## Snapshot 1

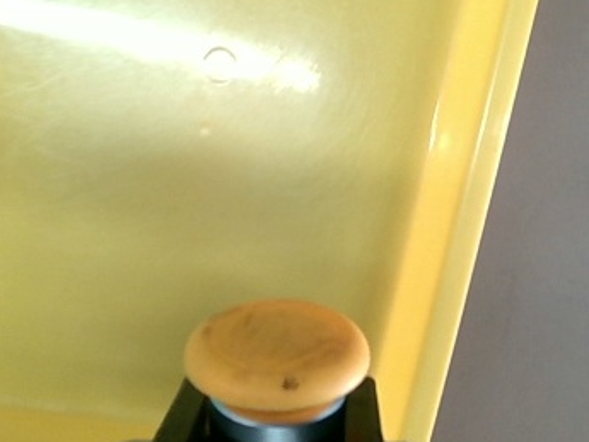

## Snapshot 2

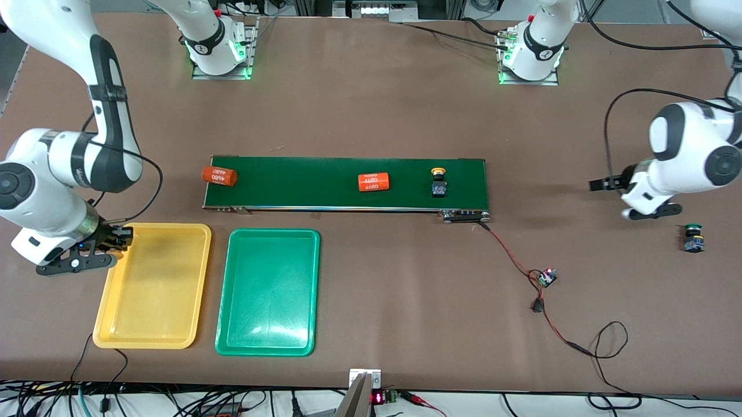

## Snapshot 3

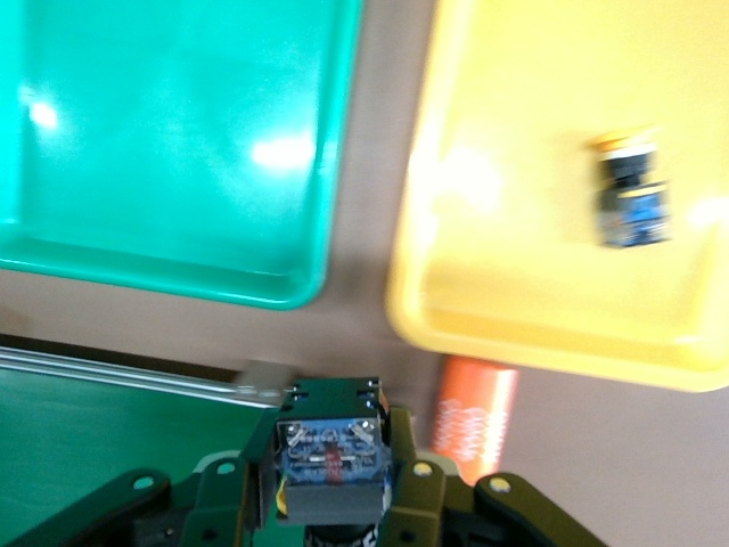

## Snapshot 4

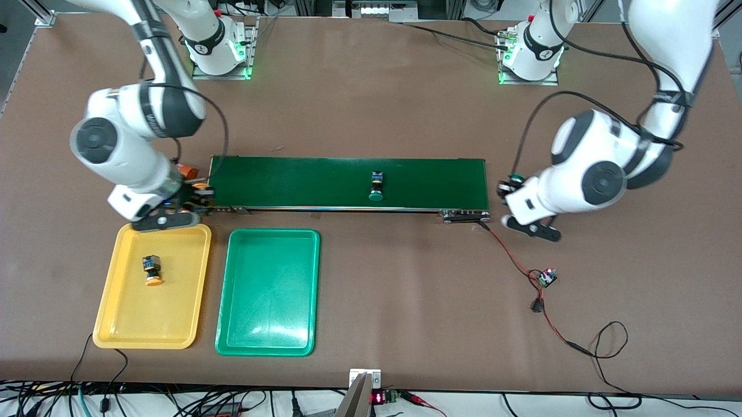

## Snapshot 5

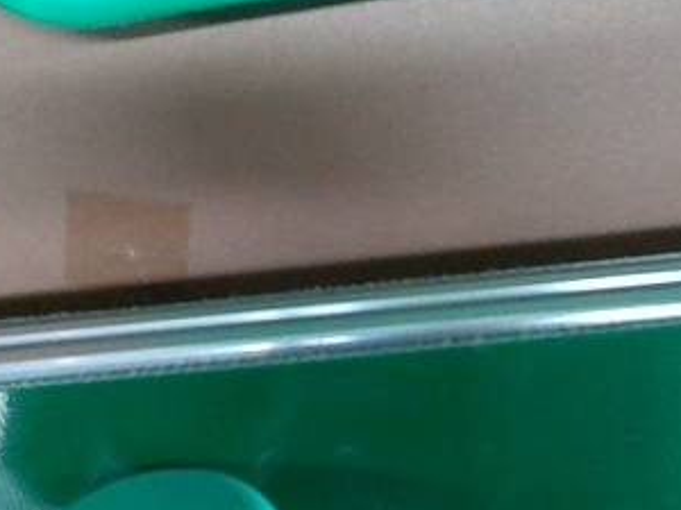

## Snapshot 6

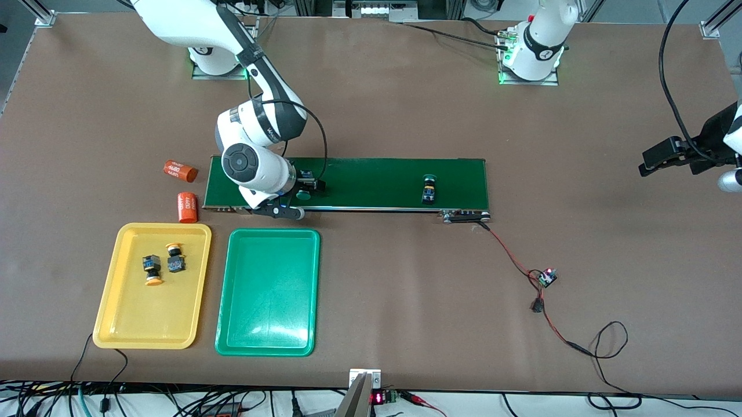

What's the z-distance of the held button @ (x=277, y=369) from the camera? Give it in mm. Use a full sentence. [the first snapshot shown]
Measured from the camera, the held button @ (x=277, y=369) is 134 millimetres away.
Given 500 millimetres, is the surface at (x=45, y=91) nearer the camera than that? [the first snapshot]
Yes
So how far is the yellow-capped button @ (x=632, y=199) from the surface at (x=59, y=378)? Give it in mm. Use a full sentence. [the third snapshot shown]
A straight line from the yellow-capped button @ (x=632, y=199) to the surface at (x=59, y=378) would be 383 millimetres long.
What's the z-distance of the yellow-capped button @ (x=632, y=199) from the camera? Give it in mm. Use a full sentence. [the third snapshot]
The yellow-capped button @ (x=632, y=199) sits 288 millimetres from the camera.
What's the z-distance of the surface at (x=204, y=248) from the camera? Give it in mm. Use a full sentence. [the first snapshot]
The surface at (x=204, y=248) lies at roughly 313 millimetres from the camera.
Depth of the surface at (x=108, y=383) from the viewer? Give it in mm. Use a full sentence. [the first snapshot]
The surface at (x=108, y=383) has a depth from the camera of 318 millimetres.
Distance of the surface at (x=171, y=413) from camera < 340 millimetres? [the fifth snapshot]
Yes
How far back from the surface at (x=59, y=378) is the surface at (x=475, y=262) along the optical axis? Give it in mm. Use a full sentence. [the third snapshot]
The surface at (x=475, y=262) is farther from the camera than the surface at (x=59, y=378) by 59 millimetres.
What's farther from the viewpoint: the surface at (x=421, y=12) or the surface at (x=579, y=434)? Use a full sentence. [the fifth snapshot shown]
Depth comparison of the surface at (x=421, y=12) and the surface at (x=579, y=434): the farther is the surface at (x=421, y=12).
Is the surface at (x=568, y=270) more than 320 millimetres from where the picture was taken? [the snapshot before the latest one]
No
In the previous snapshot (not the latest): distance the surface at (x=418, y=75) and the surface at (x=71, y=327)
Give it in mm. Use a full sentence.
The distance from the surface at (x=418, y=75) to the surface at (x=71, y=327) is 90 millimetres.
